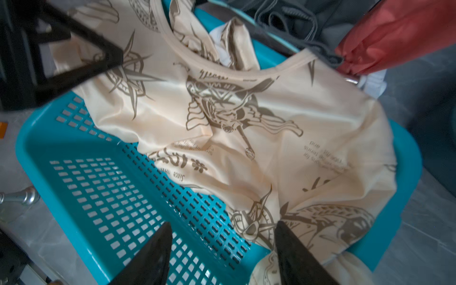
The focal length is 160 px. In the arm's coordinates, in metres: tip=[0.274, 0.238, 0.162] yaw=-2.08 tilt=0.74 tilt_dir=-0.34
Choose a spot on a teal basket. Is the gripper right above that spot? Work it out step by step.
Teal basket: at (34, 152)
Going straight down, the gripper lands at: (235, 210)
Offset right in the picture ≈ -0.235 m
Offset up in the picture ≈ 0.058 m
Picture right, in the arm's axes = (cos(yaw), sin(yaw)) = (cos(-2.08), sin(-2.08)) = (-0.487, -0.873)
Picture up, in the arm's axes = (-sin(yaw), cos(yaw)) = (0.873, -0.487)
Move = offset right · picture right + offset up · picture up = -0.235 · (-0.487, -0.873) + 0.058 · (0.873, -0.487) = (0.165, 0.177) m
Target = tip + move = (0.274, 0.238) + (0.165, 0.177) = (0.439, 0.415) m
Length of the move = √(0.165² + 0.177²) = 0.242 m
Lined up (within 0.02 m)? 0.242 ≥ 0.02, so no
